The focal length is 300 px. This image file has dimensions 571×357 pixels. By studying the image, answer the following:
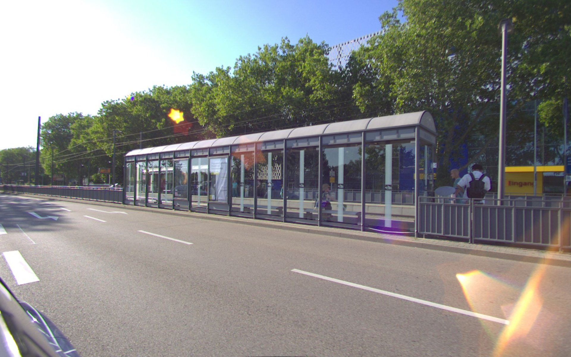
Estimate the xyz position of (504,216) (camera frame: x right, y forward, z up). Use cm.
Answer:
(454, 603, -77)

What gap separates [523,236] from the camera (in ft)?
19.1

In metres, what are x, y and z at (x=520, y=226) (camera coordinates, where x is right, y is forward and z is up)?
(4.75, 5.89, -0.95)

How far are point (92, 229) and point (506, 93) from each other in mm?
11670

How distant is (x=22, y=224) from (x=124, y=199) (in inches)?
277

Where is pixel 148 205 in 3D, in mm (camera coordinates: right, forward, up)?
(-7004, 15721, -1419)

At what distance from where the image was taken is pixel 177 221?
36.7 ft

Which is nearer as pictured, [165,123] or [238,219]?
[238,219]

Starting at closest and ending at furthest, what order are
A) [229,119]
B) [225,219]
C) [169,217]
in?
1. [225,219]
2. [169,217]
3. [229,119]

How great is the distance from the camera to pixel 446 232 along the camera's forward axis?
21.9ft

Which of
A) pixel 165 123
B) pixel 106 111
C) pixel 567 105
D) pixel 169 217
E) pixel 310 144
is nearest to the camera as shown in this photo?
pixel 310 144

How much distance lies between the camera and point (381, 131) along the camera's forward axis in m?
7.77

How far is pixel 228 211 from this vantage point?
1145 cm

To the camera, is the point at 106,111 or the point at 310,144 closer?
the point at 310,144

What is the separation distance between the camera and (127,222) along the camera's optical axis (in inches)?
430

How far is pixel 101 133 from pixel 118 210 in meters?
43.9

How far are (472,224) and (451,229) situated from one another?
424 millimetres

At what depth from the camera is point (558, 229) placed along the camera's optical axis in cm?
549

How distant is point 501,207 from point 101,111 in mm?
60533

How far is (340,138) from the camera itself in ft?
27.8

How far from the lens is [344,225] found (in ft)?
27.5

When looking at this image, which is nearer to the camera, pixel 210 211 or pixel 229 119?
pixel 210 211

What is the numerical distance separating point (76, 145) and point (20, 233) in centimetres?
7783
